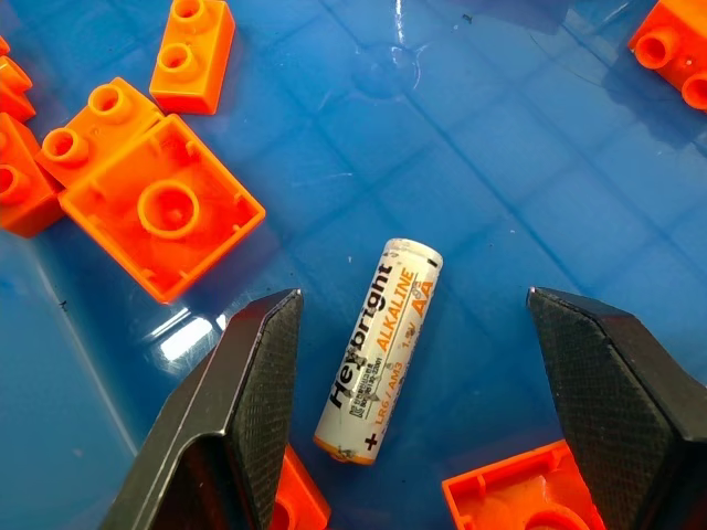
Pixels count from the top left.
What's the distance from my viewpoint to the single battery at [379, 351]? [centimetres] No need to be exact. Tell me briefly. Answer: The single battery at [379, 351] appears at a camera distance of 10 cm.
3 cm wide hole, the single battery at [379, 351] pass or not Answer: Yes
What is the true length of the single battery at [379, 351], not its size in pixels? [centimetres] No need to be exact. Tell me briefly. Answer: Measured along its longest side, the single battery at [379, 351] is about 5 cm.
